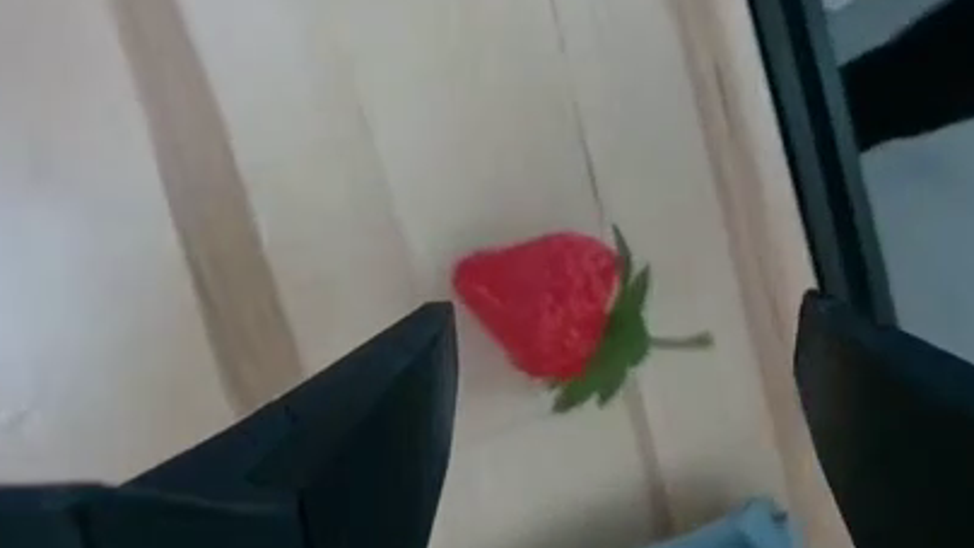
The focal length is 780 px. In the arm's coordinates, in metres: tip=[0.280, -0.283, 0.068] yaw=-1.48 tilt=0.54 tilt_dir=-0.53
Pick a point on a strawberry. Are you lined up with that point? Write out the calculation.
Strawberry: at (555, 293)
Going straight down, the gripper lands at: (508, 307)
Gap right in the picture ~ 0.008 m
Gap up in the picture ~ 0.003 m
Picture right, in the arm's axes = (cos(yaw), sin(yaw)) = (cos(-1.48), sin(-1.48)) = (0.091, -0.996)
Picture up, in the arm's axes = (-sin(yaw), cos(yaw)) = (0.996, 0.091)
Move = gap right * picture right + gap up * picture up = 0.008 * (0.091, -0.996) + 0.003 * (0.996, 0.091) = (0.004, -0.008) m
Goal = tip + move = (0.280, -0.283) + (0.004, -0.008) = (0.284, -0.291) m
Length of the move = sqrt(0.004**2 + (-0.008)**2) = 0.009 m
Lined up (within 0.02 m)? 0.009 < 0.02, so yes
